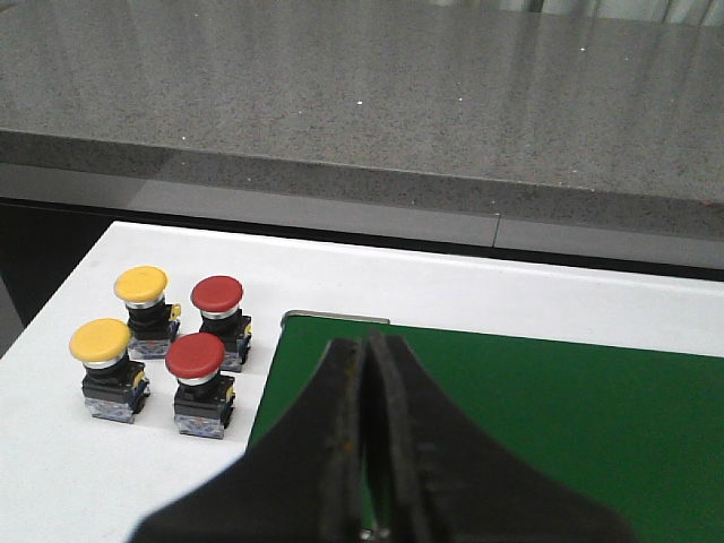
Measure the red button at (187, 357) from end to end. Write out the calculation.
Actual span ≈ 3.6 cm
Edges: (166, 364), (222, 348)
Apparent span = sqrt((222 - 166)^2 + (364 - 348)^2) = 58 px
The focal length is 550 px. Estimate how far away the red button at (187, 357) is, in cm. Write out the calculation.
Depth = focal length * actual span / apparent span = 550 * 3.6 / 58 = 34.1 cm
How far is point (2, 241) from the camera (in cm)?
66.6
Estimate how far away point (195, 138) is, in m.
0.565
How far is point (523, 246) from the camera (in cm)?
58.0
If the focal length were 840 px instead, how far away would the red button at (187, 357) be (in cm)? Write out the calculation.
Depth = focal length * actual span / apparent span = 840 * 3.6 / 58 = 52.1 cm
